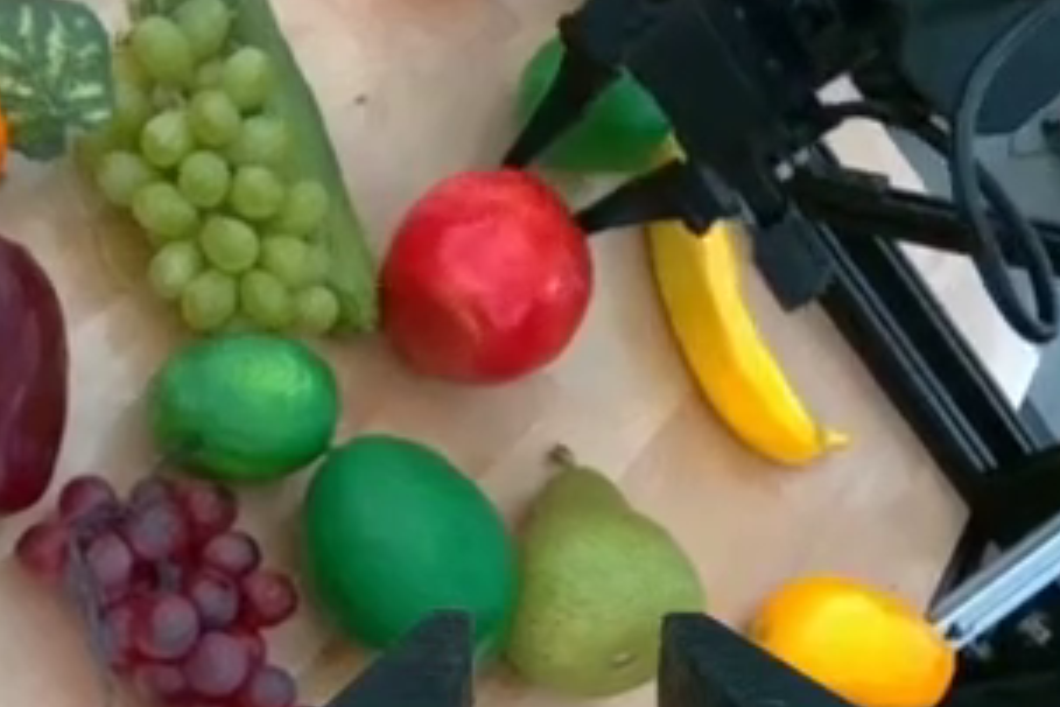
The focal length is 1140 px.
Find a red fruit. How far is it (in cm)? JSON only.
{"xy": [491, 274], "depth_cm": 40.0}
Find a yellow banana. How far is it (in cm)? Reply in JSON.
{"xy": [722, 337], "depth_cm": 53.5}
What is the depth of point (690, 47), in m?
0.36
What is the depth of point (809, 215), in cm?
61.2
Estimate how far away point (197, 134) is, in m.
0.37
